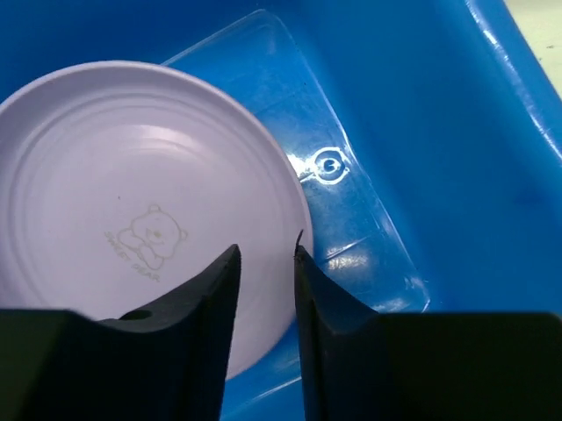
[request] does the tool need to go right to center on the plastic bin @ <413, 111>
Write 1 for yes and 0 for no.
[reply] 1
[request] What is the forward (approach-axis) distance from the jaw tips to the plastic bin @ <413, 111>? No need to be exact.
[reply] 6 cm from the fingertips.
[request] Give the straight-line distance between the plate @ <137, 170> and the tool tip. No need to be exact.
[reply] 9 cm away.
